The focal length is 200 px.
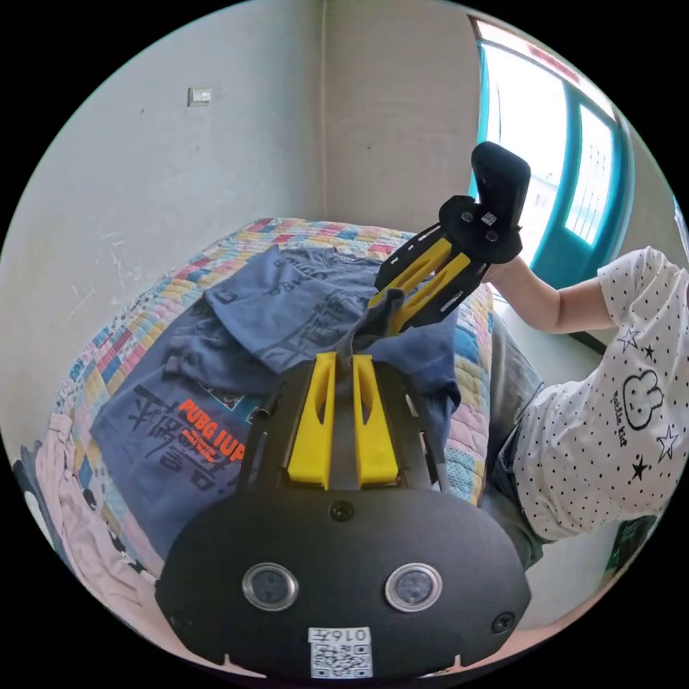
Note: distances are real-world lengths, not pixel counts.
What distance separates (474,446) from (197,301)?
637 millimetres

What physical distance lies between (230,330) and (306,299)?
15.4 cm

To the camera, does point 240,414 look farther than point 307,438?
Yes

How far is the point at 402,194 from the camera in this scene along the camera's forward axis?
3.848ft

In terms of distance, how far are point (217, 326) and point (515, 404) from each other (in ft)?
2.36

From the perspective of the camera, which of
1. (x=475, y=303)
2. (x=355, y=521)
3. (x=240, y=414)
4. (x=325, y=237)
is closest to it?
(x=355, y=521)

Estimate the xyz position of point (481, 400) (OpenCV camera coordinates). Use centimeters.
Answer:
(21.1, 7.8, 26.8)

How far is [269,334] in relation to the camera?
32.2 centimetres

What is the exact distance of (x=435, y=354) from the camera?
279mm

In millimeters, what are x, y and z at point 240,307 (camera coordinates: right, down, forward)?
(-219, -88, 372)

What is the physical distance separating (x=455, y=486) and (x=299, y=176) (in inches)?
62.10

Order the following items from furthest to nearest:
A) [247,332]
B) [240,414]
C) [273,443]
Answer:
[247,332], [240,414], [273,443]

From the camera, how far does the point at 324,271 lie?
1.517ft

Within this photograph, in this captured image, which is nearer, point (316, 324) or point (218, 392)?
point (218, 392)

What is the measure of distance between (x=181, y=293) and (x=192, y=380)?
353 millimetres

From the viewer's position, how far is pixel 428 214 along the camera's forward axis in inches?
48.05

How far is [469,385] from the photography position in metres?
0.28

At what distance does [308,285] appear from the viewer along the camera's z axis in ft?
1.35

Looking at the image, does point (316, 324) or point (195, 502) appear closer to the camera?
point (195, 502)

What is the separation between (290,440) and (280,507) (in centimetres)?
2.8

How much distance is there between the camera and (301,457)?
0.211 feet

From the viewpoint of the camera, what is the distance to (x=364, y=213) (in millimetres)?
1375

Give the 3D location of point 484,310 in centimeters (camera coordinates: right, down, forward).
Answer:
(34.0, -9.9, 42.6)
